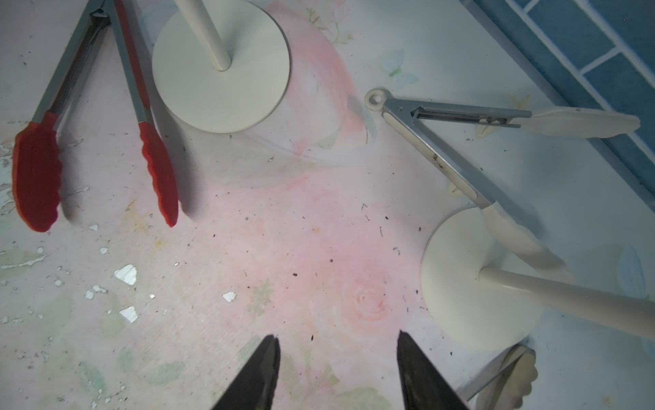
Depth reading at the spot at [148, 381]? Measure in cm. Reply in plain English.

The camera is 22 cm from the spot at [148, 381].

Depth reading at the spot at [526, 43]? Measure in cm. Reply in plain English.

The camera is 29 cm from the spot at [526, 43].

Depth reading at the spot at [181, 60]? Measure in cm. Reply in plain English.

The camera is 24 cm from the spot at [181, 60].

Depth reading at the spot at [473, 338]? Measure in cm. Reply in plain English.

The camera is 24 cm from the spot at [473, 338].

Depth reading at the spot at [294, 58]? Measure in cm. Reply in plain English.

The camera is 26 cm from the spot at [294, 58].

Depth reading at the spot at [237, 241]? Measure in cm. Reply in plain English.

The camera is 24 cm from the spot at [237, 241].

Quick one: depth of the spot at [129, 274]? Measure in cm. Reply in plain English.

Approximately 23 cm.

